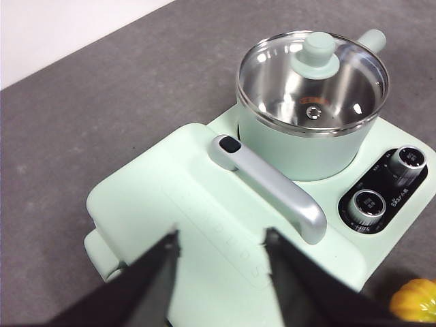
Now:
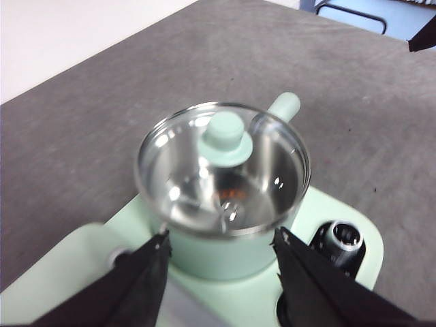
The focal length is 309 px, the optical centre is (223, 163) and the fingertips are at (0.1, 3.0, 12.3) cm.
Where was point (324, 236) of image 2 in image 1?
[390, 158]
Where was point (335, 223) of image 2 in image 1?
[403, 147]
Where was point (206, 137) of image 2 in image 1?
[299, 55]
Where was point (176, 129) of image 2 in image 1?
[273, 51]
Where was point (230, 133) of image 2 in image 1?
[322, 49]
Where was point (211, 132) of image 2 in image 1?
[306, 47]
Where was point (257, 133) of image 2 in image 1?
[342, 61]
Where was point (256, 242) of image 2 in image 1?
[329, 144]
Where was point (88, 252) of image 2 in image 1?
[195, 141]
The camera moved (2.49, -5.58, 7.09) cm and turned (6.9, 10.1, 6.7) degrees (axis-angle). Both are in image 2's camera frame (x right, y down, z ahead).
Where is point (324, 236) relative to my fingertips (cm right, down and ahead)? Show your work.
Match in image 1: (390, 158)
Lens distortion: small
Corrected for the turn = (390, 158) rotated by (-6.9, -10.1, -6.7) degrees = (326, 179)
Parallax in y = 179 - 236 = -57 px
Pixels from centre = 179 - 163 = 16 px
Depth = (focal length * move down - pixels from centre * move ahead) / parallax = (309 * (-5.58) - 16 * 7.09) / (-57) = (-1724.22 - 113.44) / (-57) = -1837.66 / (-57) = 32.2 cm
Right of the camera = (x - centre x) * depth / focal length = (324 - 223) * 32.2 / 309 = 10.5 cm
Down from the camera = (y - centre y) * depth / focal length = (236 - 163) * 32.2 / 309 = 7.6 cm
Offset = (right, down, depth) - fingertips = (10.5, 7.6, 32.2) - (0.1, 3.0, 12.3) = (10.4, 4.6, 19.9) cm
Would closing now pinch that exact spot? no
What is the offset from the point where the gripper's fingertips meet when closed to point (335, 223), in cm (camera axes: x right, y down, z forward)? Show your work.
Match in image 1: (403, 147)
Lens distortion: small
Corrected for the turn = (403, 147) rotated by (-6.9, -10.1, -6.7) degrees = (335, 168)
Parallax in y = 168 - 223 = -55 px
Pixels from centre = 168 - 163 = 5 px
Depth = (focal length * move down - pixels from centre * move ahead) / parallax = (309 * (-5.58) - 5 * 7.09) / (-55) = (-1724.22 - 35.45) / (-55) = -1759.67 / (-55) = 32.0 cm
Right of the camera = (x - centre x) * depth / focal length = (335 - 223) * 32.0 / 309 = 11.6 cm
Down from the camera = (y - centre y) * depth / focal length = (223 - 163) * 32.0 / 309 = 6.2 cm
Offset = (right, down, depth) - fingertips = (11.6, 6.2, 32.0) - (0.1, 3.0, 12.3) = (11.5, 3.2, 19.7) cm
Would closing now pinch that exact spot? no
